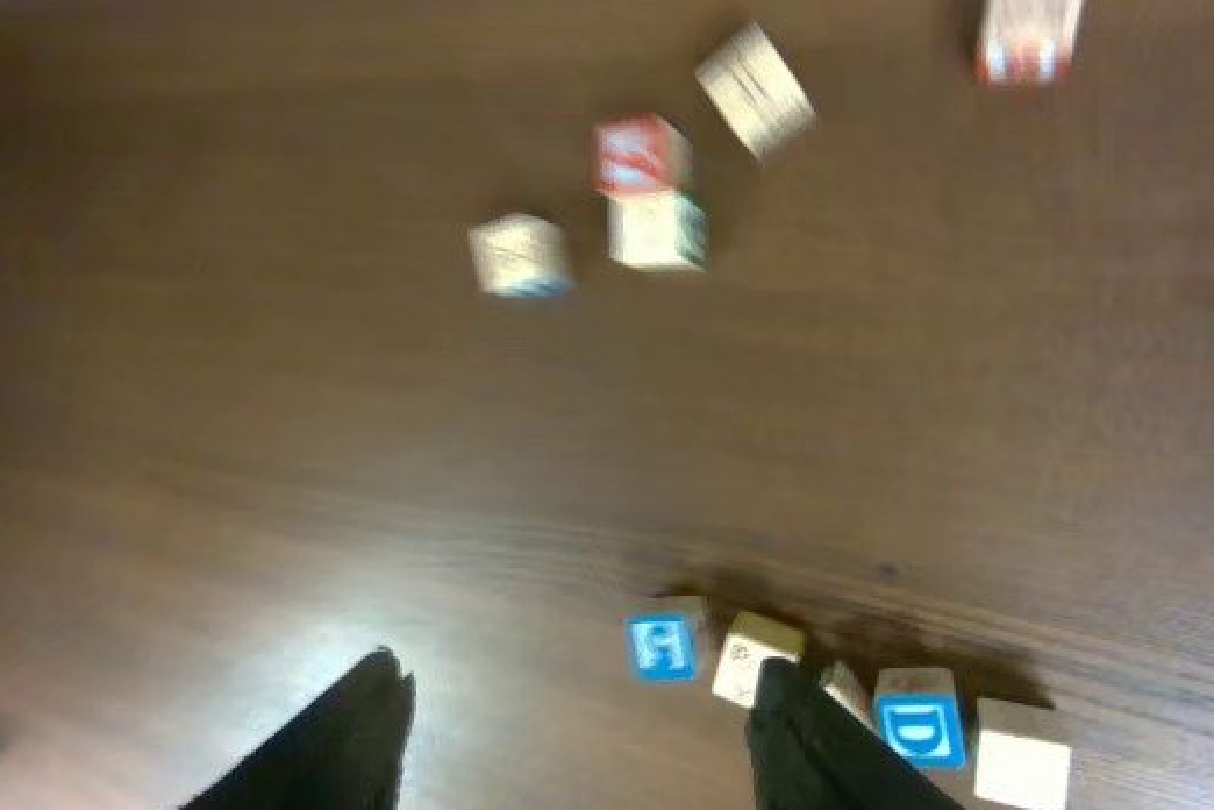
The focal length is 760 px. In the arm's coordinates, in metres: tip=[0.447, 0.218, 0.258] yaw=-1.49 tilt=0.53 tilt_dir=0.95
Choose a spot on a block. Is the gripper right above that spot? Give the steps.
Block: at (1024, 752)
Where the gripper would land: (823, 444)
Offset right in the picture ≈ 0.082 m
Offset up in the picture ≈ -0.111 m
Picture right, in the arm's axes = (cos(yaw), sin(yaw)) = (cos(-1.49), sin(-1.49)) = (0.081, -0.997)
Picture up, in the arm's axes = (-sin(yaw), cos(yaw)) = (0.997, 0.081)
Move = offset right × picture right + offset up × picture up = 0.082 × (0.081, -0.997) + (-0.111) × (0.997, 0.081) = (-0.104, -0.091) m
Goal = tip + move = (0.447, 0.218) + (-0.104, -0.091) = (0.343, 0.127) m
Length of the move = √((-0.104)² + (-0.091)²) = 0.138 m
Lined up (within 0.02 m)? 0.138 ≥ 0.02, so no
